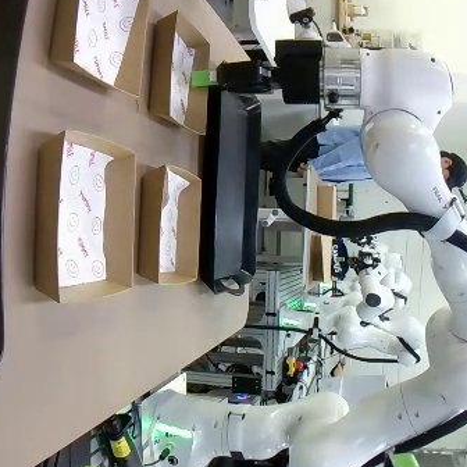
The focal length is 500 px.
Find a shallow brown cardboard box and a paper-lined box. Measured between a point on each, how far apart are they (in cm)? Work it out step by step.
Shallow brown cardboard box: pixel (153, 192), depth ≈ 57.7 cm
Paper-lined box: pixel (85, 241), depth ≈ 46.7 cm
Gap across the image ≈ 8.2 cm
Depth gap = 57.7 - 46.7 = 11.0 cm
Distance = sqrt(gap across the image^2 + depth gap^2) = sqrt(8.2^2 + 11.0^2) = 13.7 cm
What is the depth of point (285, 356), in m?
2.714
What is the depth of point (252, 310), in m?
2.617
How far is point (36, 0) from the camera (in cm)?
33.6
